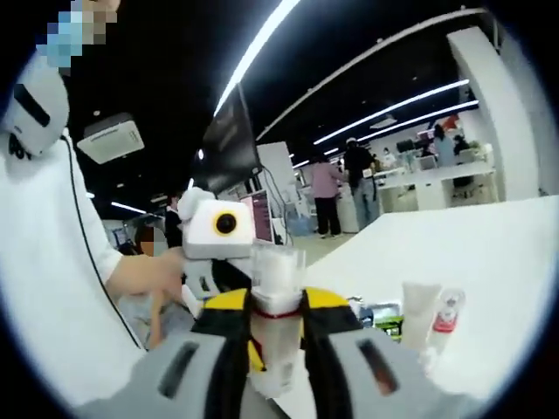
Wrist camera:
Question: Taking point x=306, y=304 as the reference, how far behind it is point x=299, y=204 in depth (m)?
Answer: 4.01m

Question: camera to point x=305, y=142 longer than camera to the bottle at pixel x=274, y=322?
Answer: yes

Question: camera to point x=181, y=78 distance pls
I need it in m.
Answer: 1.57m

